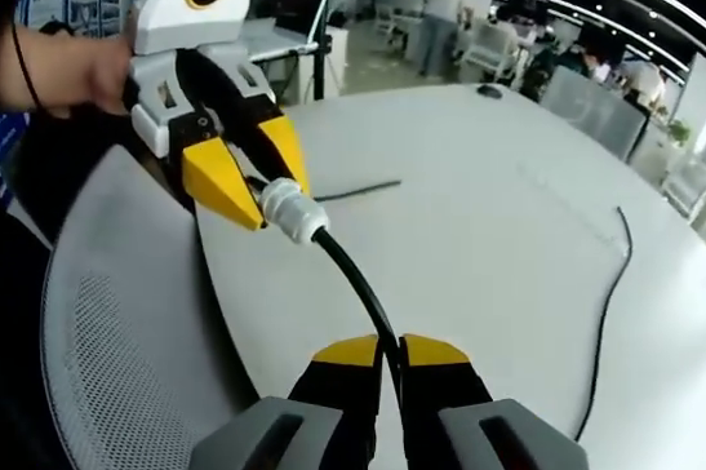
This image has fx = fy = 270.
The real width of the gland at pixel (289, 208) is roughly 0.018 metres.
